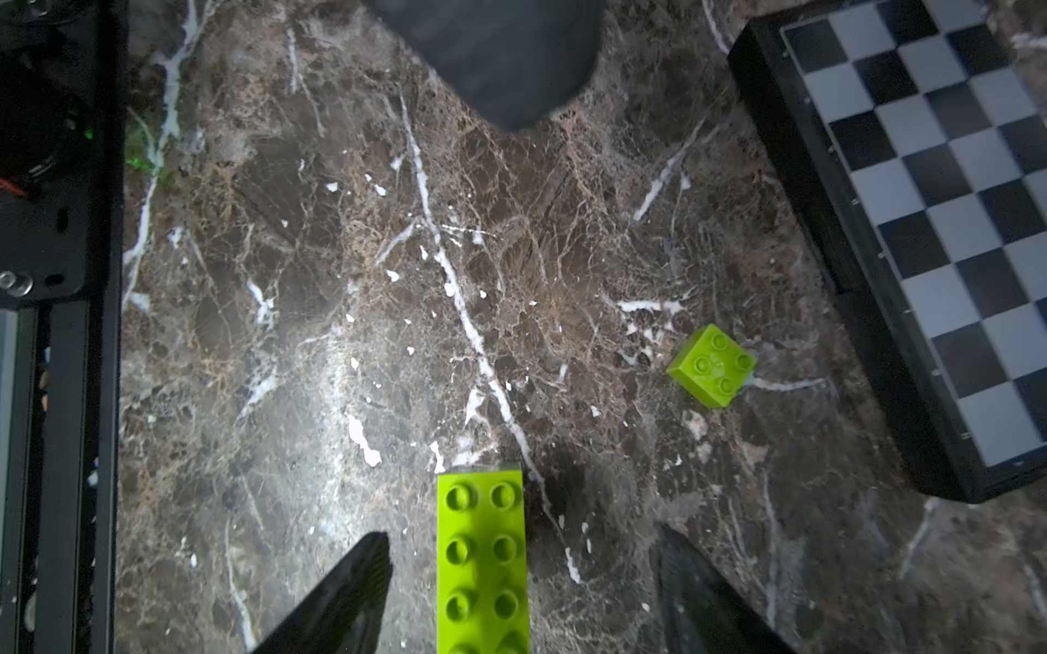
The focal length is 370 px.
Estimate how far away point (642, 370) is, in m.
0.220
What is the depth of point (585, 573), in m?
0.202
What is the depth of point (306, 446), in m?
0.210
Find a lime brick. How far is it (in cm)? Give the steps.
Location: (481, 543)
Edges: (438, 562), (526, 560)
Apparent span = √((526 − 438)² + (562 − 560)²) = 88 px
True span ≈ 3.0 cm
Distance from the camera = focal length × true span ÷ apparent span = 370 × 3.0 ÷ 88 = 12.6 cm
